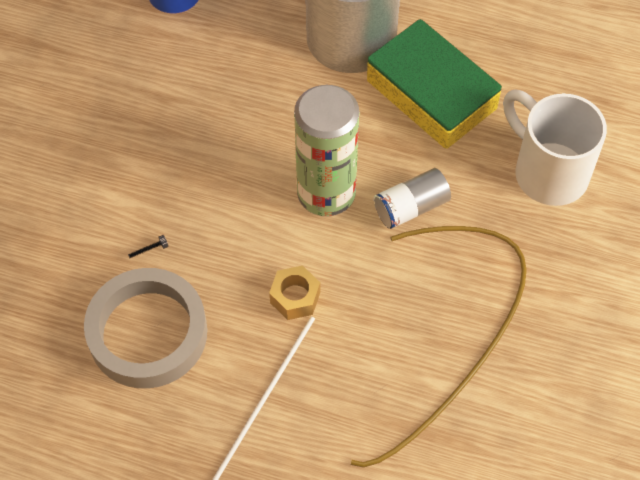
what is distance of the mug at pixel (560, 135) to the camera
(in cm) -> 113.1 cm
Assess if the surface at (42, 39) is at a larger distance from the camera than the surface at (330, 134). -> Yes
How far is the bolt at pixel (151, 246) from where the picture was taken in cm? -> 108.9 cm
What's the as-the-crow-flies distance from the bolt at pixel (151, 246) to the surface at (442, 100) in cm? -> 29.4 cm
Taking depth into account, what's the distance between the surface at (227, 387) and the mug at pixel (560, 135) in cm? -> 38.1 cm
